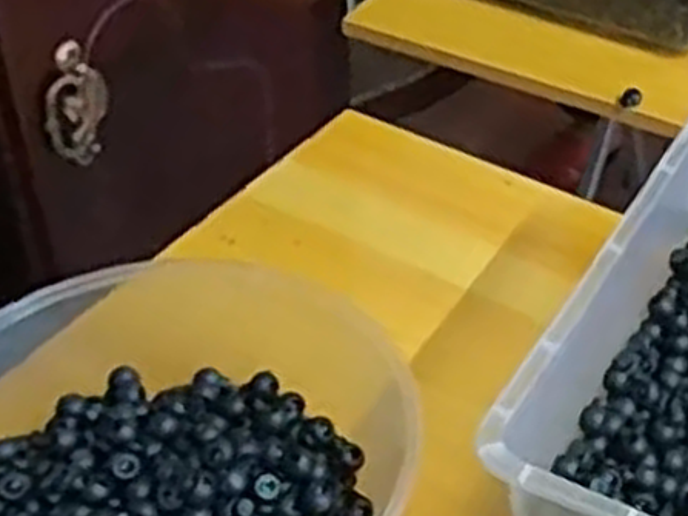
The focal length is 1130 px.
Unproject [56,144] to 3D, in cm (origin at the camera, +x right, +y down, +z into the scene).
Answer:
(-18.2, -7.5, 78.5)

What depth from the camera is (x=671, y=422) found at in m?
0.58

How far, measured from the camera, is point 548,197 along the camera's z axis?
0.79 meters

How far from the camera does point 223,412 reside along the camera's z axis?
62.2 centimetres

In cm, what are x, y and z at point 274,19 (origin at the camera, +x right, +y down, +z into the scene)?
(-5.4, -19.6, 95.0)

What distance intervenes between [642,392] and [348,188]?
0.29 metres

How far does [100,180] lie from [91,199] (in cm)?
1.4

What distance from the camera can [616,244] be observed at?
0.54 meters

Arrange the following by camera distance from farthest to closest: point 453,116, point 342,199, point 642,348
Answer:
1. point 453,116
2. point 342,199
3. point 642,348

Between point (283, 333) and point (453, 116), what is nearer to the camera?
point (283, 333)

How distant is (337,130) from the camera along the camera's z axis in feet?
2.77

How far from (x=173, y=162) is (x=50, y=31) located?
0.588 ft

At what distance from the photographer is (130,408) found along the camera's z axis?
0.61 meters

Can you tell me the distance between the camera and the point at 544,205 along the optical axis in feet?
2.58

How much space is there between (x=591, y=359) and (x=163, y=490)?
0.705 ft

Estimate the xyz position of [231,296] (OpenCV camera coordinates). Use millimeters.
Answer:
(-57, 20, 622)

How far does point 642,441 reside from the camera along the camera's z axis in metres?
0.57

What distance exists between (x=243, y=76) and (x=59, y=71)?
209mm

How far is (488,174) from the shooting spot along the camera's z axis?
813mm

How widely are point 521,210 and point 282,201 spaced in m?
0.16

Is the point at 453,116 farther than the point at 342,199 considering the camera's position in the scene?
Yes

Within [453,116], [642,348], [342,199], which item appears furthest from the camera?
[453,116]

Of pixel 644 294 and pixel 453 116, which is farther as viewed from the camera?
pixel 453 116
